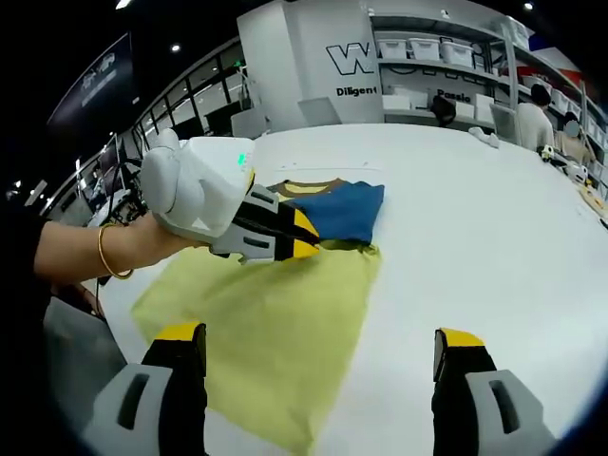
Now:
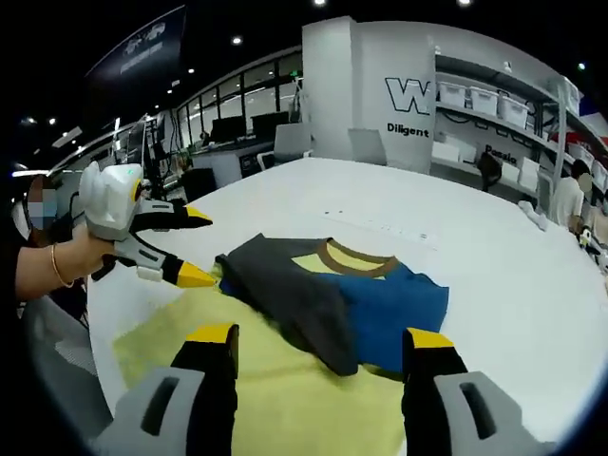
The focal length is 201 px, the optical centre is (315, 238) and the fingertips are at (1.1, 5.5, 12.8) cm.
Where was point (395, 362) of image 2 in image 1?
[344, 234]
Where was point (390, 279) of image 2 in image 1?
[335, 192]
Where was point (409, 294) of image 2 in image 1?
[351, 196]
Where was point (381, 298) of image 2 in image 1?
[329, 203]
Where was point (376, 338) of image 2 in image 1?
[328, 225]
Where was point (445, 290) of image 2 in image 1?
[380, 187]
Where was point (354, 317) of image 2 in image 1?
[310, 218]
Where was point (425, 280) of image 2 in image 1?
[362, 185]
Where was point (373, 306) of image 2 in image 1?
[323, 208]
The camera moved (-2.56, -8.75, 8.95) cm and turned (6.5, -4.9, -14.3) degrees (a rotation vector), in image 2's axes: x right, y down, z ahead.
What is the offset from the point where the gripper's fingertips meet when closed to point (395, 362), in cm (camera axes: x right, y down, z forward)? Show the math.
Same point in image 1: (344, 234)
Lens distortion: too large to triangulate
Depth: about 16.0 cm
Right of the camera: about 8.0 cm
Down from the camera: about 12.4 cm
From the fingertips = (right, down, depth) - fingertips = (8.0, 12.4, 16.0) - (1.1, 5.5, 12.8) = (6.9, 6.9, 3.2) cm
Is that point where the fingertips would close? no
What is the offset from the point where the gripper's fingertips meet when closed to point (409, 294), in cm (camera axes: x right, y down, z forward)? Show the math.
Same point in image 1: (351, 196)
Lens distortion: too large to triangulate
Depth: about 23.5 cm
Right of the camera: about 12.4 cm
Down from the camera: about 7.3 cm
From the fingertips = (right, down, depth) - fingertips = (12.4, 7.3, 23.5) - (1.1, 5.5, 12.8) = (11.3, 1.8, 10.7) cm
Is that point where the fingertips would close? no
